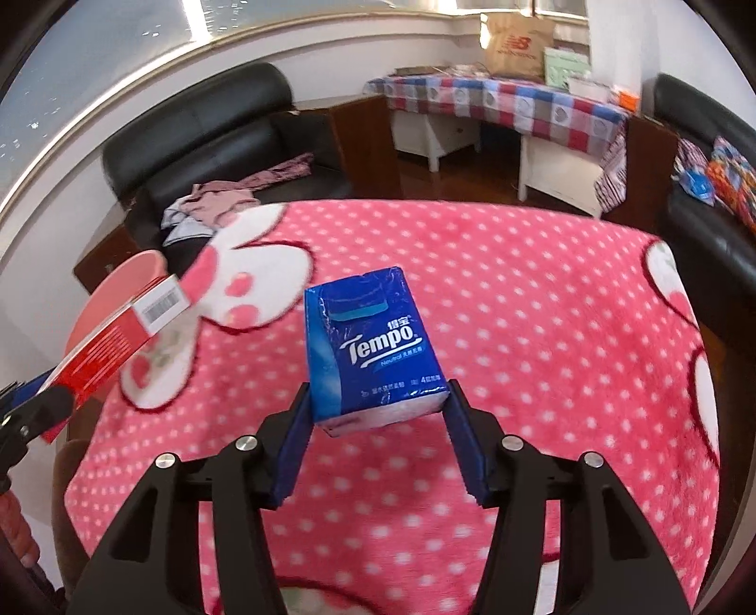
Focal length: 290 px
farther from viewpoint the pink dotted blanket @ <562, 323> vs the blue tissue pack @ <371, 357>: the pink dotted blanket
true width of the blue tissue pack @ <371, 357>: 50 mm
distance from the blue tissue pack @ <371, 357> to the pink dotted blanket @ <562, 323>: 144 mm
